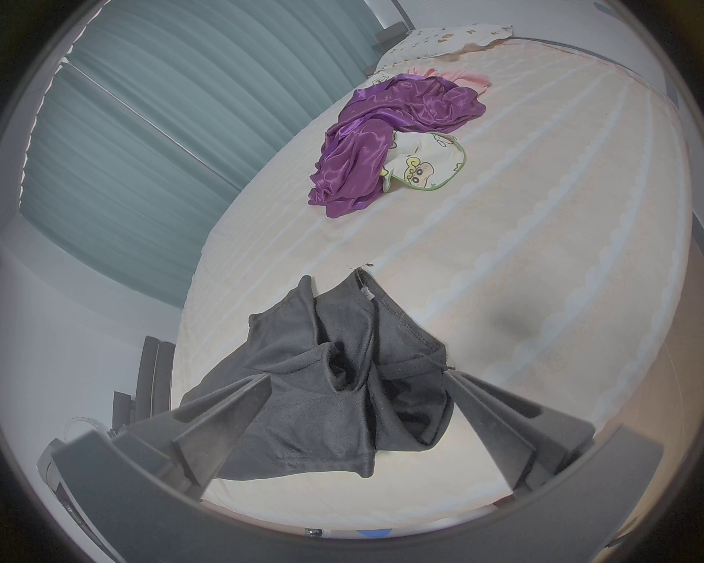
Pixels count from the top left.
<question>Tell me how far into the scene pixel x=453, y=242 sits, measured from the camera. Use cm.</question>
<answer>~17.1 centimeters</answer>
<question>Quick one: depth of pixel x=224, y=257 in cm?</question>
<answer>~59.3 centimeters</answer>
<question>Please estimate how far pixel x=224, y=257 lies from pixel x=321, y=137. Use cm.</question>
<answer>~55.2 centimeters</answer>
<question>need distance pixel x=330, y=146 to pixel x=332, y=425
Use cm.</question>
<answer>~36.0 centimeters</answer>
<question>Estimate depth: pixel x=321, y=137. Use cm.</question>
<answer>~58.0 centimeters</answer>
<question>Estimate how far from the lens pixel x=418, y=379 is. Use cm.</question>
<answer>~12.8 centimeters</answer>
